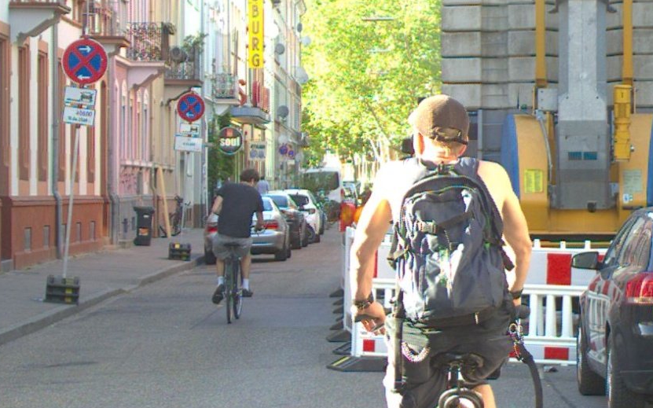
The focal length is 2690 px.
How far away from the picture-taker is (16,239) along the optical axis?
141 feet

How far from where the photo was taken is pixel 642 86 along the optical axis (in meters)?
28.3

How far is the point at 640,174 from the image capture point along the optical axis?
2960 cm

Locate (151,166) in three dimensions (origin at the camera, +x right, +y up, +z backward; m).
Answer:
(-4.21, 0.91, -64.92)

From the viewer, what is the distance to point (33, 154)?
44934 mm

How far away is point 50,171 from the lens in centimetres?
4751

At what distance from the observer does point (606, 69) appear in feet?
92.5

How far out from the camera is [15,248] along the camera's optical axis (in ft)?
141

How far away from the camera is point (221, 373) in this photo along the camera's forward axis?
71.8 feet

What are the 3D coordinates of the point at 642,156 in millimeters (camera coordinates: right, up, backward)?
(3330, 498, -28305)

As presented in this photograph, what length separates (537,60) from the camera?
30.2 meters
